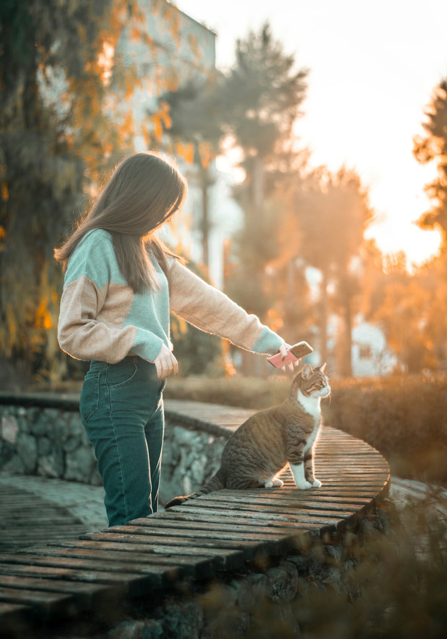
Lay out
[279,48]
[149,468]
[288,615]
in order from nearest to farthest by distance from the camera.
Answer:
[288,615], [149,468], [279,48]

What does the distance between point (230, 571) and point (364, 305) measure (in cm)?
2409

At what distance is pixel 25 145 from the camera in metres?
8.27

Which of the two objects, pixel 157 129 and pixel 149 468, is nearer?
pixel 149 468

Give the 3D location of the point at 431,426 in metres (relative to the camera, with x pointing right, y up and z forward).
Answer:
(1.98, -1.02, 6.00)

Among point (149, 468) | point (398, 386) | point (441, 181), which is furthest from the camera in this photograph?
point (441, 181)

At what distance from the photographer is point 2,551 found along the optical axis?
436 cm

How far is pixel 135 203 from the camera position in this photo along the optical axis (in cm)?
275

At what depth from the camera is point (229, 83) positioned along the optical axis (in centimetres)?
2452

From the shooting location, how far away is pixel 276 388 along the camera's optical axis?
7254 millimetres

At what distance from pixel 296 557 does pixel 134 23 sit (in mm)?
8307

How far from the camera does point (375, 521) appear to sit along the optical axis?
121 inches

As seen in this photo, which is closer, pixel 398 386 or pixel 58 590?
pixel 58 590

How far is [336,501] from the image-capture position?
2904 millimetres

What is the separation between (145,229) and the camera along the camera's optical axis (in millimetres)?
2807

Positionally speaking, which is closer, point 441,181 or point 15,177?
point 15,177

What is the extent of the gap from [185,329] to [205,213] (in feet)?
55.9

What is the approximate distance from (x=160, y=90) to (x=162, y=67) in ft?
1.27

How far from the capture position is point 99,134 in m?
8.40

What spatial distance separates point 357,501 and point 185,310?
1255mm

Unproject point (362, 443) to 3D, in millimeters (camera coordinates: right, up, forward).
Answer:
(1026, -917, 4652)

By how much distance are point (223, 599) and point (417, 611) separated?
0.78 m

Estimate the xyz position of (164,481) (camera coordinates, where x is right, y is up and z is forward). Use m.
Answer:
(-0.60, -1.66, 6.42)
